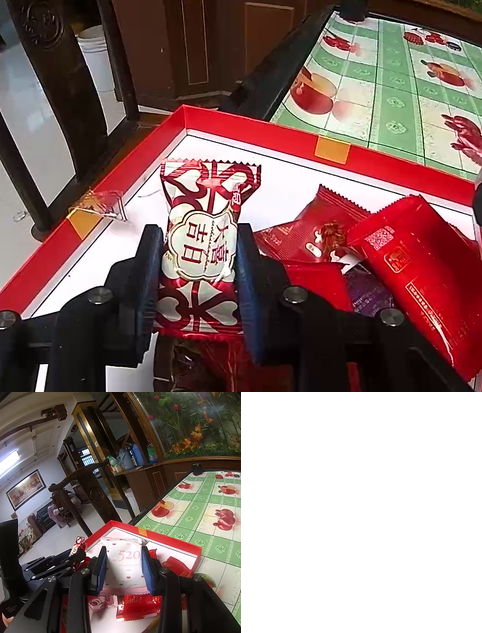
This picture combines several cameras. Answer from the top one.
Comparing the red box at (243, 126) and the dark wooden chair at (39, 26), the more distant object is the dark wooden chair.
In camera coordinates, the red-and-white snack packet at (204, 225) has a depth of 11 cm.
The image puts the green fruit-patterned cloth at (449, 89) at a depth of 39 cm.
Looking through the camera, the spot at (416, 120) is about 32 cm away.
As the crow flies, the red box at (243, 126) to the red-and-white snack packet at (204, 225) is 15 cm.
